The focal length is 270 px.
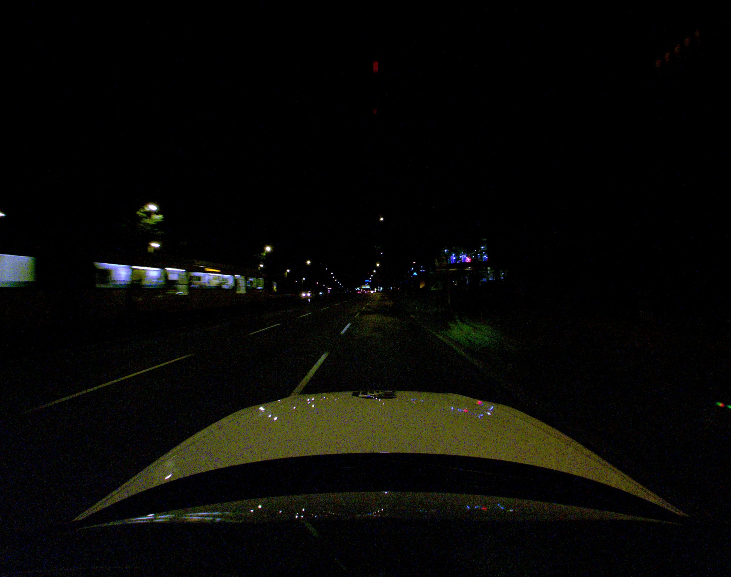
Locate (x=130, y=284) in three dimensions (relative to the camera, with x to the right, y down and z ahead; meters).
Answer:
(-11.19, -0.11, 12.77)

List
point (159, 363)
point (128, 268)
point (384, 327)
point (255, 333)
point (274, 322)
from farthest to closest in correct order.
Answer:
point (128, 268), point (274, 322), point (384, 327), point (255, 333), point (159, 363)

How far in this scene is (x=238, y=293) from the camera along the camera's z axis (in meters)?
23.0

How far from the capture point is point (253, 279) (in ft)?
93.8

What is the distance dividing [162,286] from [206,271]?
3846 mm

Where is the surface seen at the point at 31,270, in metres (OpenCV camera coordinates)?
(-13.53, -0.63, 10.91)

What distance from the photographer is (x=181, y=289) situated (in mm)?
16563

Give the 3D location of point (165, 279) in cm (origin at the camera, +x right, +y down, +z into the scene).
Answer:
(-1157, -41, 1539)

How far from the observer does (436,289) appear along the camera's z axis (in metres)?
53.7

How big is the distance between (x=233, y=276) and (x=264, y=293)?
574 cm

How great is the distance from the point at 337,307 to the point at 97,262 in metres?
15.8

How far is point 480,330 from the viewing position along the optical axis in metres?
6.77

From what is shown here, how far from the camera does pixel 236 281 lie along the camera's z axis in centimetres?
2265

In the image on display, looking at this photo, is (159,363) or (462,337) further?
(462,337)

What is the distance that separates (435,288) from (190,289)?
143ft

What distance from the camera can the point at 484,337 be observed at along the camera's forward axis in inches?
240

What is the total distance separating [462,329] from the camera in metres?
7.59

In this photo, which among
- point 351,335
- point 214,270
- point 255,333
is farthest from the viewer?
point 214,270

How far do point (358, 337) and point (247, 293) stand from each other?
62.2ft

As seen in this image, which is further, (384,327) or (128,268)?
(128,268)

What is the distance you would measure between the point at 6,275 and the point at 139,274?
4.08 m

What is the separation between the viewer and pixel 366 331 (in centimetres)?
1012

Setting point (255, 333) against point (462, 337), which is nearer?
point (462, 337)
